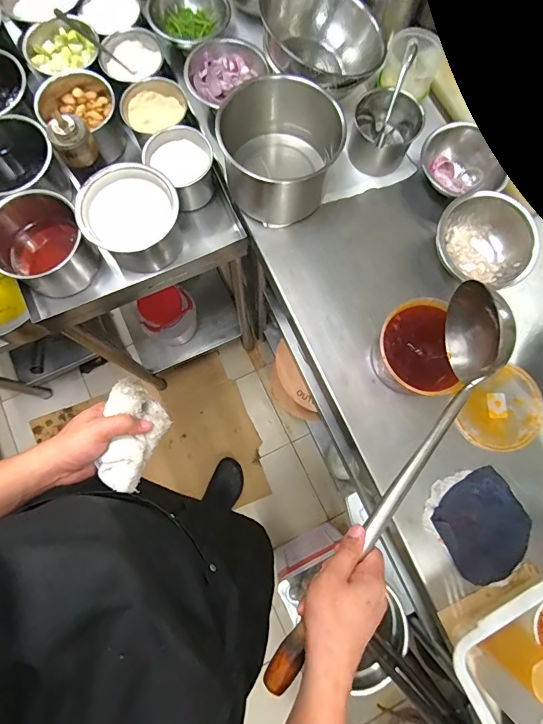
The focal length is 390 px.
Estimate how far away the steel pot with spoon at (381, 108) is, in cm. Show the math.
Opposite edges: (418, 46), (349, 159)
Real size across the view ≈ 22.7 cm
Size in pixels = √((418 − 349)² + (159 − 46)²) = 132 px
Depth = focal length × real size / size in pixels = 390 × 22.7 / 132 = 67.1 cm
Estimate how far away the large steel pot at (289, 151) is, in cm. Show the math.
Opposite edges: (278, 74), (278, 228)
Real size across the view ≈ 24.9 cm
Size in pixels = 228 − 74 = 154 px
Depth = focal length × real size / size in pixels = 390 × 24.9 / 154 = 63.1 cm
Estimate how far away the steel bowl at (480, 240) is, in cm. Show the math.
Opposite edges: (435, 240), (539, 240)
Real size across the view ≈ 17.0 cm
Size in pixels = 539 − 435 = 104 px
Depth = focal length × real size / size in pixels = 390 × 17.0 / 104 = 63.8 cm
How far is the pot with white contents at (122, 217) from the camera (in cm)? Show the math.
Opposite edges: (132, 163), (132, 272)
Real size across the view ≈ 19.0 cm
Size in pixels = 272 − 163 = 109 px
Depth = focal length × real size / size in pixels = 390 × 19.0 / 109 = 68.0 cm
